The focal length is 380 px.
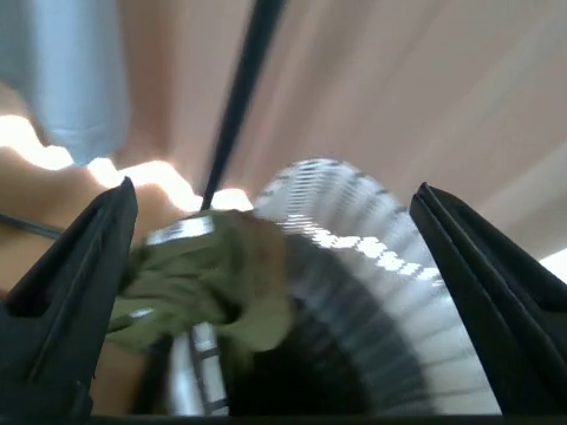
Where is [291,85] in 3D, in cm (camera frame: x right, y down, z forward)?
(1.2, -21.4, 65.1)

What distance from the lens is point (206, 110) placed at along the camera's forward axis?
2.359 feet

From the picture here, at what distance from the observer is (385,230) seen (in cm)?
50.3

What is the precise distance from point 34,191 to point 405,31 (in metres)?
0.732

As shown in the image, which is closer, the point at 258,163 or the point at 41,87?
the point at 41,87

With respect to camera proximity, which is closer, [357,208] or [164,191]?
[357,208]

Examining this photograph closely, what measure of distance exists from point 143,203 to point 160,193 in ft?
0.139

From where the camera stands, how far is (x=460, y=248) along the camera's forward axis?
4.94 inches

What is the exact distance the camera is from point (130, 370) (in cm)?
64.8

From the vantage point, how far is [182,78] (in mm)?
653

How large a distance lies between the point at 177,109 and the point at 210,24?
0.192m

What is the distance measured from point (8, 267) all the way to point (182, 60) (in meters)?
0.486

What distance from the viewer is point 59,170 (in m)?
0.770

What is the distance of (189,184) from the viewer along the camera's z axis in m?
0.854

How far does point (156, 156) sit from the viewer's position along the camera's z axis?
825 millimetres

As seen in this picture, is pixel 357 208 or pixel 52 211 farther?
pixel 52 211

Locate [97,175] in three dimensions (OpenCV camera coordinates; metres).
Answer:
(-0.403, -0.081, 0.797)

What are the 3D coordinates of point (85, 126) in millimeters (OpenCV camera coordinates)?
(-295, -128, 547)

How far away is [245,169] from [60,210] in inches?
15.29

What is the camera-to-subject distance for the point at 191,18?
1.838 feet

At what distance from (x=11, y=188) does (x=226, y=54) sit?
1.663ft
